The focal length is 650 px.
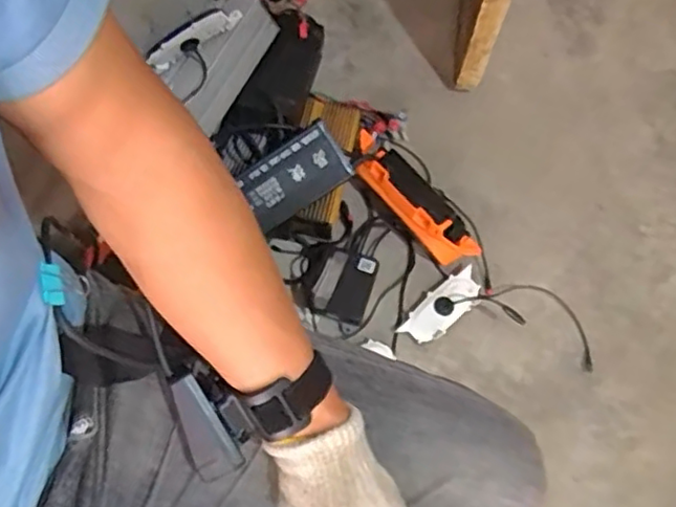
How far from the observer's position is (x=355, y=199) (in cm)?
108.1

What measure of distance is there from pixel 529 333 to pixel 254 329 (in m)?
0.708

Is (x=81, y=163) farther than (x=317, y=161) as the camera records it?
No

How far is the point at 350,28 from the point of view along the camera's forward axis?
49.63 inches

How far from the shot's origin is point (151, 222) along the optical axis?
0.360 metres

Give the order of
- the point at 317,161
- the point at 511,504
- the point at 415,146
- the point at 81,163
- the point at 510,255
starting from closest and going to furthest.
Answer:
the point at 81,163
the point at 511,504
the point at 317,161
the point at 510,255
the point at 415,146

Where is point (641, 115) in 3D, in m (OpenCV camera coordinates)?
(0.534, -0.243, 1.181)

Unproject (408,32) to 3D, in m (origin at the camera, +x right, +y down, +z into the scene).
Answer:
(0.139, -0.439, 1.310)

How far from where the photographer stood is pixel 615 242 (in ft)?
3.526

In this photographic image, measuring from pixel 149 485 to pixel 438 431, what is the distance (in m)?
0.204

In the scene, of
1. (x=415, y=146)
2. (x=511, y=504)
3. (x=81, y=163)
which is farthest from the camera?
(x=415, y=146)

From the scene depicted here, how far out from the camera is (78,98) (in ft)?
0.999

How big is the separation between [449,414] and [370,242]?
1.933 ft

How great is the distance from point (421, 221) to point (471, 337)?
191 millimetres

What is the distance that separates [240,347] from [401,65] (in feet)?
3.146

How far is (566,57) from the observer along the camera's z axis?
1.227 metres

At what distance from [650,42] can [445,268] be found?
0.612 meters

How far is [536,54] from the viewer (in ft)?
4.015

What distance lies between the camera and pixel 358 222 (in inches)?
42.56

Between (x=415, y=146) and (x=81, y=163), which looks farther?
(x=415, y=146)

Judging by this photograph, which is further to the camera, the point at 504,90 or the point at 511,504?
the point at 504,90

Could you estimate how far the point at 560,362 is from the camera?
97.9 centimetres

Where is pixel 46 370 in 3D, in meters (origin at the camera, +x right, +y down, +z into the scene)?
(-0.161, 0.065, 0.354)
